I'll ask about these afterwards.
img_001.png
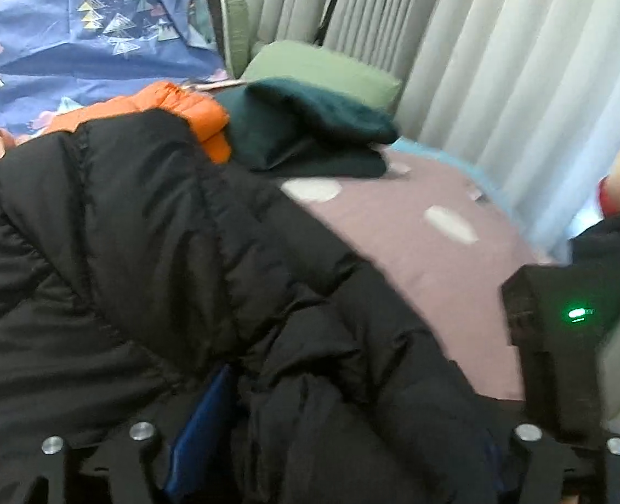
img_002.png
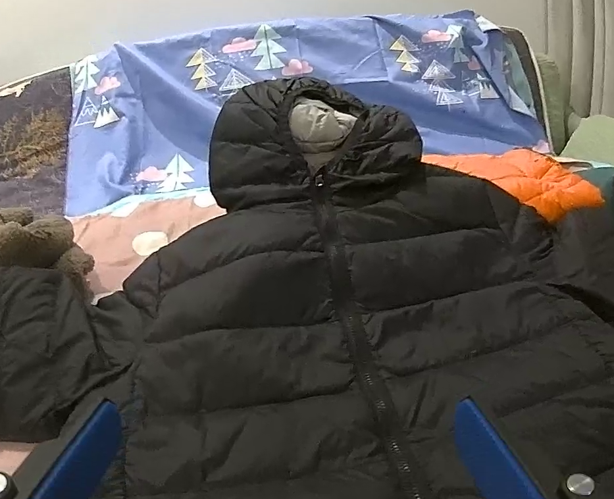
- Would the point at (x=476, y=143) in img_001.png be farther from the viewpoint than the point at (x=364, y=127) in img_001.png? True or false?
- True
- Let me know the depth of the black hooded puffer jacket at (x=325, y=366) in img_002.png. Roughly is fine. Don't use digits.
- Twelve inches
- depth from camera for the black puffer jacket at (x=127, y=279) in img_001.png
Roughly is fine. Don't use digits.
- Six inches
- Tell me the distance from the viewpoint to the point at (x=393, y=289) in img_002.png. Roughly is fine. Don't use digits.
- Fourteen inches
